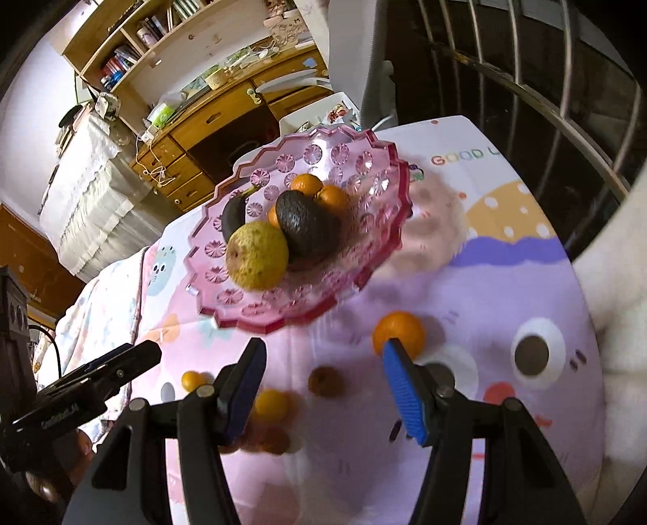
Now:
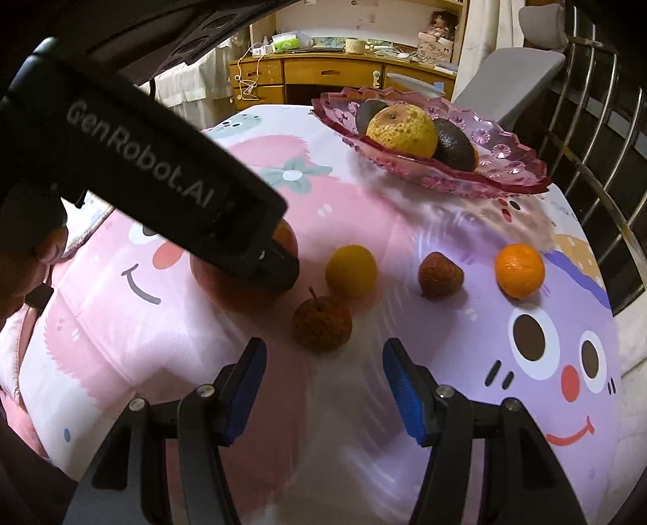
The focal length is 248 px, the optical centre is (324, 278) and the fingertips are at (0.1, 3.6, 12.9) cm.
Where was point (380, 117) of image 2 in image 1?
[229, 257]
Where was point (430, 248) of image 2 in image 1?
[321, 347]
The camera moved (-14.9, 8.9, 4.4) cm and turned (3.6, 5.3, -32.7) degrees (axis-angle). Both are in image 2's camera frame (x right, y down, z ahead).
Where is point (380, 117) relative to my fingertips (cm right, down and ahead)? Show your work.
In image 1: (229, 257)
Lens distortion: too large to triangulate
Depth ≈ 18.9 cm
Right of the camera ≈ 5.1 cm
Down from the camera ≈ -14.8 cm
From the fingertips = (right, down, depth) − fingertips = (5.1, -14.8, 18.9) − (0.1, 3.6, 12.9) = (5.0, -18.4, 6.0) cm
Between the fingers? no
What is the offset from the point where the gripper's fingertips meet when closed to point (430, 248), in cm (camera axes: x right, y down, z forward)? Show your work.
In image 1: (321, 347)
Lens distortion: small
Without the rotation = (321, 347) rotated by (-3.6, -5.3, 32.7) degrees = (256, 345)
Parallax in x = 256 − 430 = -174 px
Pixels from centre = 256 − 324 = -68 px
Depth = (focal length × move right − pixels from centre × move ahead) ÷ parallax = (248 × (-14.9) − (-68) × 4.4) ÷ (-174) = (-3695.2 − (-299.2)) ÷ (-174) = -3396 ÷ (-174) = 19.5 cm
Right of the camera ≈ 8.9 cm
Down from the camera ≈ -2.5 cm
From the fingertips = (right, down, depth) − fingertips = (8.9, -2.5, 19.5) − (0.1, 3.6, 12.9) = (8.8, -6.1, 6.6) cm
Between the fingers? no
